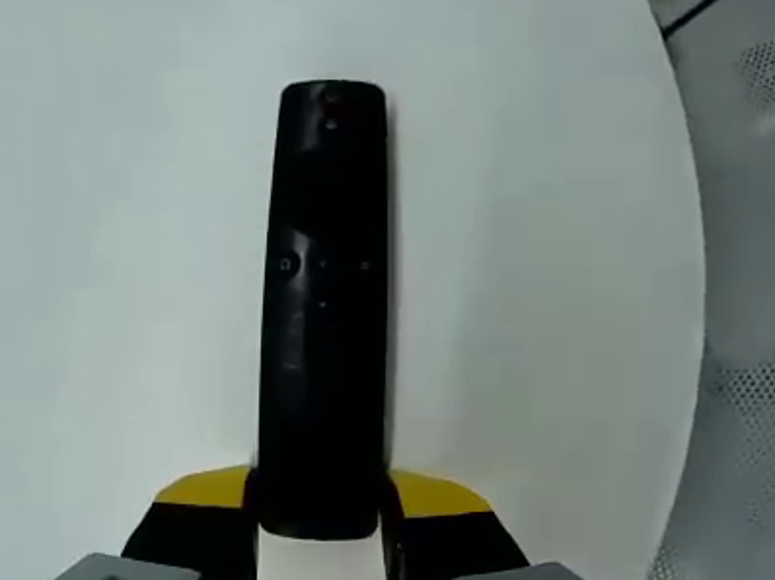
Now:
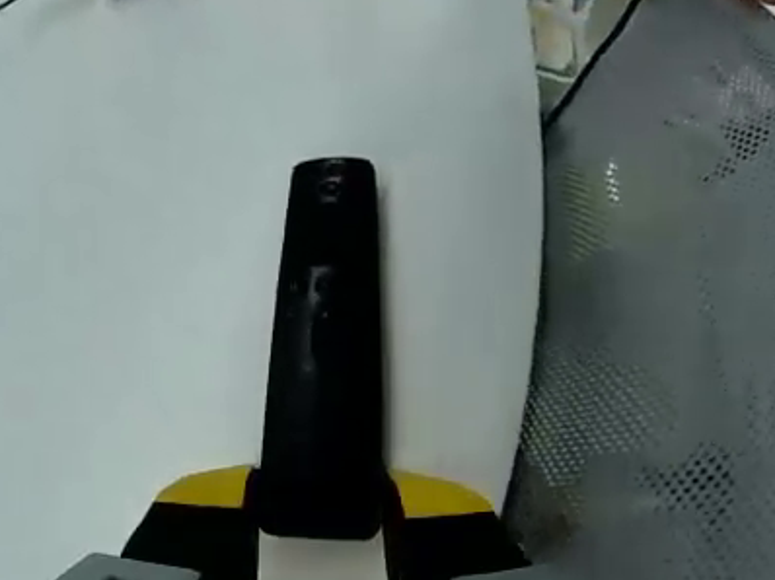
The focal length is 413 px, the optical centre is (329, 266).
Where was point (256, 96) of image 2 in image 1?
out of view
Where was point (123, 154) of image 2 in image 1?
[209, 95]
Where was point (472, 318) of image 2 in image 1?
[664, 272]
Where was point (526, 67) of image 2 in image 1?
out of view
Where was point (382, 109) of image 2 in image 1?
[525, 17]
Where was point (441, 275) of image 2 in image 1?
[638, 229]
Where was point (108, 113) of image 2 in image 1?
[150, 38]
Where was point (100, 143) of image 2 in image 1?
[159, 82]
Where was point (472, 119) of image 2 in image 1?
[609, 33]
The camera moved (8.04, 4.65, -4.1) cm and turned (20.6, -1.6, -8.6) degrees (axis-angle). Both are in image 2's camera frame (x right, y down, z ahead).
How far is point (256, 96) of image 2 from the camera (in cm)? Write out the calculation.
In image 1: out of view, so can't triangulate
Depth: about 23.2 cm
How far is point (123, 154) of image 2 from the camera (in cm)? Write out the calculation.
In image 1: (209, 95)
Lens distortion: too large to triangulate
Depth: about 20.9 cm
